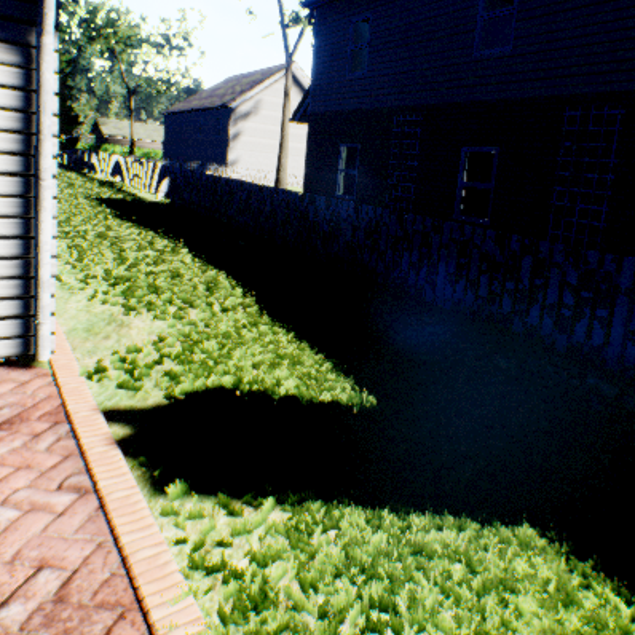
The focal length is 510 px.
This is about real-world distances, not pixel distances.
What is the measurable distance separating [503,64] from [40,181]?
872cm

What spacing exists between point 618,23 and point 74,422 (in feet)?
30.1

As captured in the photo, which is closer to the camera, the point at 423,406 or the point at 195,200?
the point at 423,406

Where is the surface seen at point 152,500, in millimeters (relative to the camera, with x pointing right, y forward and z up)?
(-906, 3221, -997)

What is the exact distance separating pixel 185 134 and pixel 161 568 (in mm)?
52861

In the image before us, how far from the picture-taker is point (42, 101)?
13.3 feet

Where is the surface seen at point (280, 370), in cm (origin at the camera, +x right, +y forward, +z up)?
(-29, 461, -42)

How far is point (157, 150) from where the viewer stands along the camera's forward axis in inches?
2446

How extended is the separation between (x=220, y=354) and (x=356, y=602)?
2.88 metres

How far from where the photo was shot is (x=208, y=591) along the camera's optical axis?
259 cm

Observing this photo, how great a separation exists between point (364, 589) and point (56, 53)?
4345mm

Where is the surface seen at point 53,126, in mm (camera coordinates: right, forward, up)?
(-2116, 4244, 1580)

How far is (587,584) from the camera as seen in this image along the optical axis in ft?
8.50

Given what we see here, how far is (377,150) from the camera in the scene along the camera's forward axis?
1307cm

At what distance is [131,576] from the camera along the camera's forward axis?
2.64 m

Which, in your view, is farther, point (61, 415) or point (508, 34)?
point (508, 34)

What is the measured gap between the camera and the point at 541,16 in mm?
8391

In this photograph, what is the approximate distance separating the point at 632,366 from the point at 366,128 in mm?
10365

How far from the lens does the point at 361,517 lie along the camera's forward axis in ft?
9.89

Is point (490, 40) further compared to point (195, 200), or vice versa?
point (195, 200)

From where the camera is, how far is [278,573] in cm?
264

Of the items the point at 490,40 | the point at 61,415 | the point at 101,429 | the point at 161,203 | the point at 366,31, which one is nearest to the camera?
the point at 101,429

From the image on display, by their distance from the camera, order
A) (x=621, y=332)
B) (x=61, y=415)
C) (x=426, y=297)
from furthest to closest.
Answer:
(x=426, y=297)
(x=621, y=332)
(x=61, y=415)
